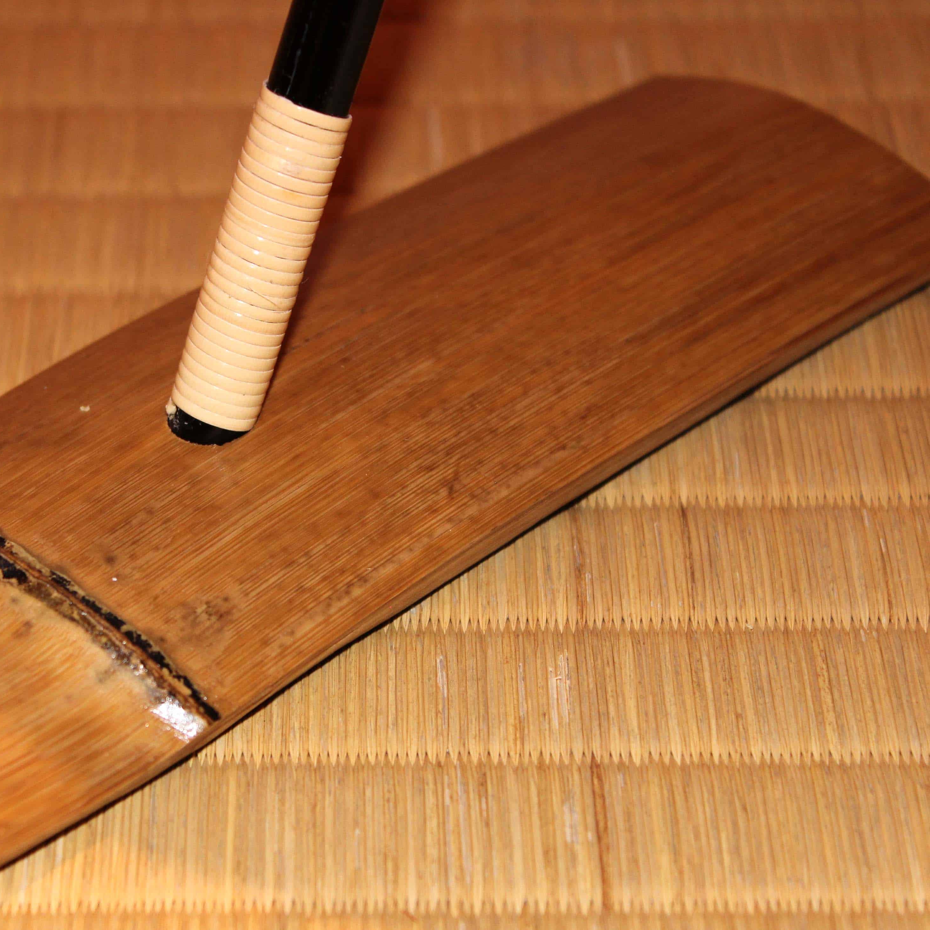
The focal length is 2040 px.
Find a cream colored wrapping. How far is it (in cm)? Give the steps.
Position in the image: (259, 261)
Edge pixels: (208, 422), (304, 108)
Apparent size = sqrt((304 - 208)^2 + (422 - 108)^2) = 328 px
Real size ≈ 2.7 cm
Depth = focal length * real size / apparent size = 2040 * 2.7 / 328 = 16.8 cm
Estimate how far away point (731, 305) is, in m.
0.19
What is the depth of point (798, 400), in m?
0.20
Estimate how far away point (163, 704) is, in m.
0.16
